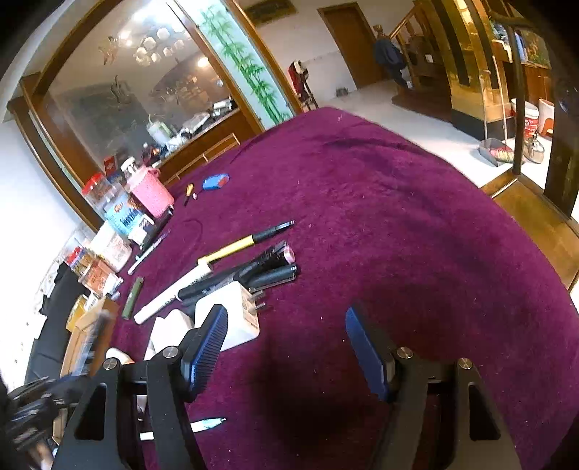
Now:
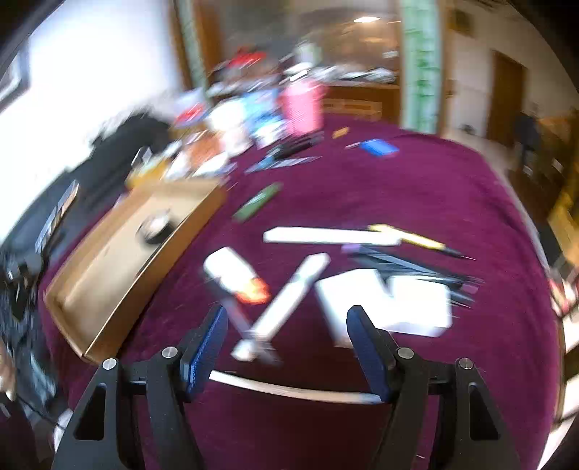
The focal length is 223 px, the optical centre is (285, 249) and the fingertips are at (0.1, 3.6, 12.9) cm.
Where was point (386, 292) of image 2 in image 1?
[190, 322]
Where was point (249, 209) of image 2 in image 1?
[128, 306]
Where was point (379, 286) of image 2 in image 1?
[184, 321]
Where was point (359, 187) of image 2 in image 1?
[197, 232]
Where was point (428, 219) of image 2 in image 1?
[254, 215]
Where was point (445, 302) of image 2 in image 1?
[242, 299]
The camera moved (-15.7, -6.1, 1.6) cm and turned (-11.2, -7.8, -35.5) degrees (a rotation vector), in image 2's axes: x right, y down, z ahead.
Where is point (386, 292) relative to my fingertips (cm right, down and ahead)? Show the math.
Same point in image 1: (190, 322)
Lens distortion: too large to triangulate
Estimated depth ≈ 17.6 cm
Right of the camera ≈ 8.7 cm
Down from the camera ≈ 3.8 cm
From the fingertips = (right, down, depth) − fingertips = (8.7, 3.8, 17.6) − (0.1, 3.6, 12.9) = (8.6, 0.2, 4.7) cm
Between the fingers? no
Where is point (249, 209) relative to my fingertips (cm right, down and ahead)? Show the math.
Same point in image 1: (128, 306)
Lens distortion: too large to triangulate
Estimated depth ≈ 30.3 cm
Right of the camera = (x − centre x) × depth / focal length = (249 − 285) × 30.3 / 223 = -4.9 cm
Down from the camera = (y − centre y) × depth / focal length = (209 − 249) × 30.3 / 223 = -5.4 cm
From the fingertips = (right, down, depth) − fingertips = (-4.9, -5.4, 30.3) − (0.1, 3.6, 12.9) = (-5.0, -9.0, 17.4) cm
Between the fingers? no
